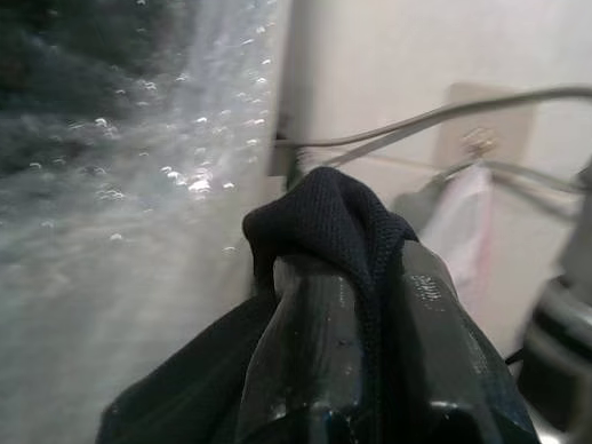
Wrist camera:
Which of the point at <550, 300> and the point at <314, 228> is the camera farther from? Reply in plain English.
Looks like the point at <550, 300>.
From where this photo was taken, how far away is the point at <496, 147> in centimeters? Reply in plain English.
Roughly 40.6 cm from the viewpoint.
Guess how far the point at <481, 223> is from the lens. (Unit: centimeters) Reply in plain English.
Roughly 40.9 cm.
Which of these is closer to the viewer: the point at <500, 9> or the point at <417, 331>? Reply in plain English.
The point at <417, 331> sits closer.
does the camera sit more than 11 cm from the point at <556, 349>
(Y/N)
Y
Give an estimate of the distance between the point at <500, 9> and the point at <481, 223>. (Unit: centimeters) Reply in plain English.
Best guess: 18.6 cm.
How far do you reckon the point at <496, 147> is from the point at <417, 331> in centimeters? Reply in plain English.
Estimated: 38.8 cm.
